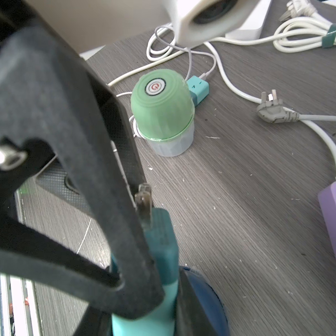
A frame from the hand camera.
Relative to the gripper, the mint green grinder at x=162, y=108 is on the right.
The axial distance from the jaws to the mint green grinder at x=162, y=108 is 18cm.
